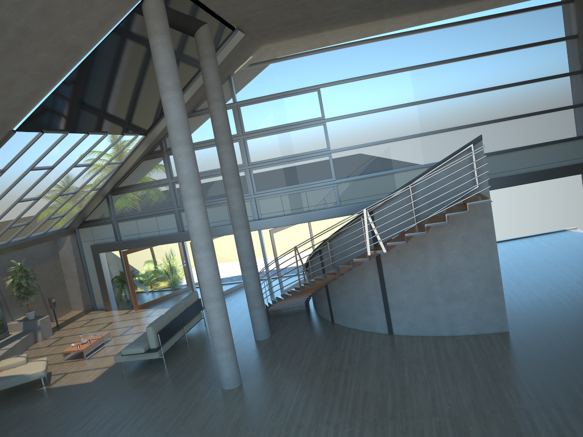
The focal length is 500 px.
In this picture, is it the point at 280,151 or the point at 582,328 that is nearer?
the point at 582,328

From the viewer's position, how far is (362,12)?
12.7 m

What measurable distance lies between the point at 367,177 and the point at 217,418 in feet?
27.7

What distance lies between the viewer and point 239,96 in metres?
14.7

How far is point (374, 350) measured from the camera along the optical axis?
958cm

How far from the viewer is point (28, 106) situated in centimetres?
878

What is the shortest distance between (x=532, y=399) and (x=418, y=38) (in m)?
10.3

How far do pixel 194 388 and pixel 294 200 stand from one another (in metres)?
6.87

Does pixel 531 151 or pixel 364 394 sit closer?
pixel 364 394

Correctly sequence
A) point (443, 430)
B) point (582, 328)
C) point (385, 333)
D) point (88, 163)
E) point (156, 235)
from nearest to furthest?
point (443, 430)
point (582, 328)
point (385, 333)
point (88, 163)
point (156, 235)

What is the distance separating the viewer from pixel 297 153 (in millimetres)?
14599

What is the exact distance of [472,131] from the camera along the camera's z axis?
562 inches

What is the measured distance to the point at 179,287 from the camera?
17524 mm

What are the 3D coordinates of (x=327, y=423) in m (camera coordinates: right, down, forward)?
(0.51, 2.96, 7.28)

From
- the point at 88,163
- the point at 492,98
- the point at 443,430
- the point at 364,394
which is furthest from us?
the point at 492,98

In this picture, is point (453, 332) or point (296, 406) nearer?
point (296, 406)

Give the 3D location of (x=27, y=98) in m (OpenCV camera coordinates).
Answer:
(-4.46, -2.04, 8.54)

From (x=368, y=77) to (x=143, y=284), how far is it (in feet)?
31.3

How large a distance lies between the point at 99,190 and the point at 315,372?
9542 millimetres

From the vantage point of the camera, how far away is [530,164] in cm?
1431

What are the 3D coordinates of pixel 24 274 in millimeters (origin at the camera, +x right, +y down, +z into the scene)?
(-7845, 1649, 14849)

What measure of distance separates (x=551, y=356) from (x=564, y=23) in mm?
10141

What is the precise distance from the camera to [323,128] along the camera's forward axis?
14.4 m
